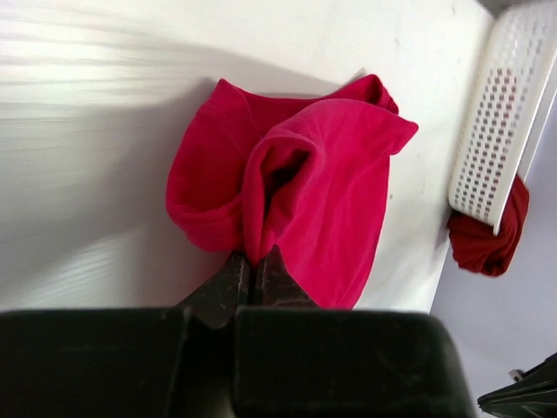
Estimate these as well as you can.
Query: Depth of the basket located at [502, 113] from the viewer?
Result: Looks like 48.0 centimetres.
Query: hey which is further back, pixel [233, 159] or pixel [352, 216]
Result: Pixel [352, 216].
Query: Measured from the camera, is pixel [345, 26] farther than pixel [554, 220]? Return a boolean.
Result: false
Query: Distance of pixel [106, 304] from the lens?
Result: Approximately 15.4 centimetres.
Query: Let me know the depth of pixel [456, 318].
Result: I'd say 82.6 centimetres.
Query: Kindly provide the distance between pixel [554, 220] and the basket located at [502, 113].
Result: It's about 32.4 centimetres.
